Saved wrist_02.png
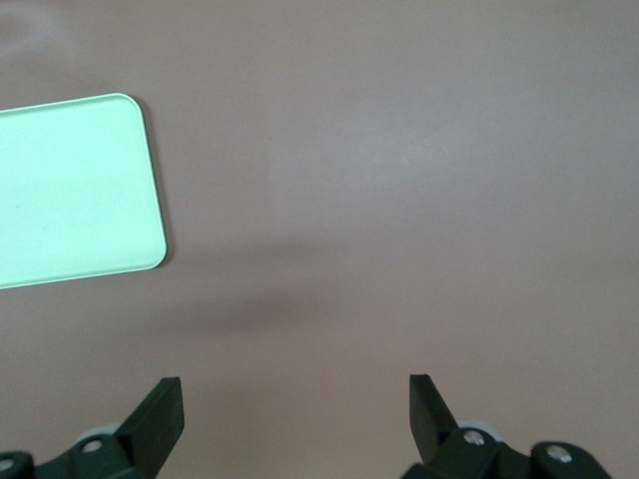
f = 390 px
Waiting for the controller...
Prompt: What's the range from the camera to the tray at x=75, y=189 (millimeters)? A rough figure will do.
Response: It's roughly 589 millimetres from the lens.

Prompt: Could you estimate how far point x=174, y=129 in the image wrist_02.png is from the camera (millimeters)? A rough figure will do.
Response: Roughly 579 millimetres.

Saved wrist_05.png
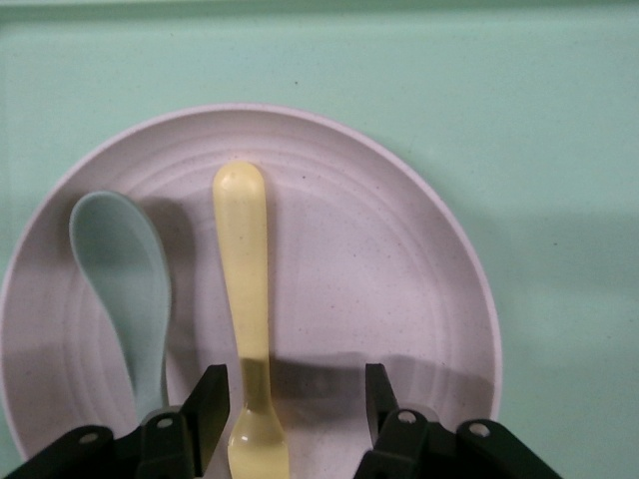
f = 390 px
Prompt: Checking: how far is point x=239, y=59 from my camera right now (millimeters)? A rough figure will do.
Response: Depth: 166 millimetres.

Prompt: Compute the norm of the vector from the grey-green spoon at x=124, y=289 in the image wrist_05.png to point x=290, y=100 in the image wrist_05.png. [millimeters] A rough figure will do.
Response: Estimated: 104 millimetres.

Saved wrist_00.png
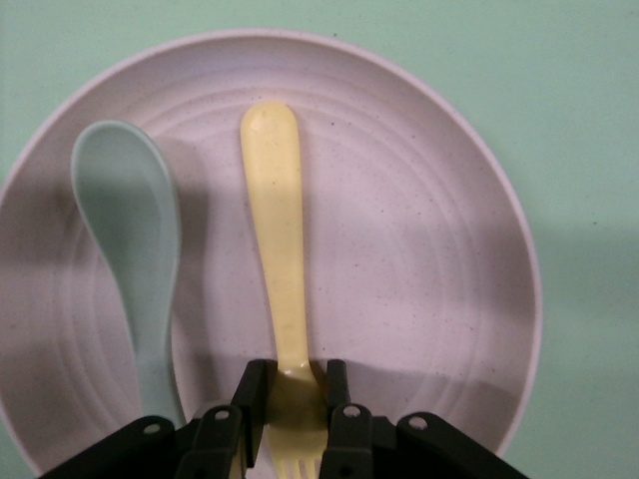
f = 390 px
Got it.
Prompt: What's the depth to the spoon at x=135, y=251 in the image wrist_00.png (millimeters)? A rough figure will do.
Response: It's roughly 140 millimetres from the lens.

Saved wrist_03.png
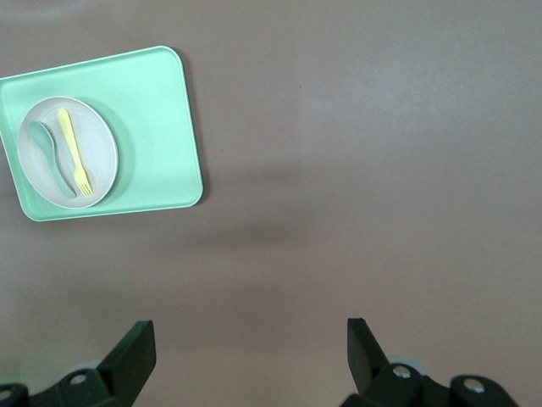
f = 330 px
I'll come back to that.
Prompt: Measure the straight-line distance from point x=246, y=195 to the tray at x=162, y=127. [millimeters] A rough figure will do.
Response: Roughly 184 millimetres.

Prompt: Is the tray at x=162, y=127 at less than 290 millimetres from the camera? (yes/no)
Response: no

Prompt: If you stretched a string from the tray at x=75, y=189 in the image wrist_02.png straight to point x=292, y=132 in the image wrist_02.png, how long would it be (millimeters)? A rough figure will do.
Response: 346 millimetres

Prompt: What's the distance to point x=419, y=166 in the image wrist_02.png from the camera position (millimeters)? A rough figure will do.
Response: Approximately 574 millimetres.

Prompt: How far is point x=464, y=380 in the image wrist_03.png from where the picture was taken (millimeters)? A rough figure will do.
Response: Somewhere near 98 millimetres.

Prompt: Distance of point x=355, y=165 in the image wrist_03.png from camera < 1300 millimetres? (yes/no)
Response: yes

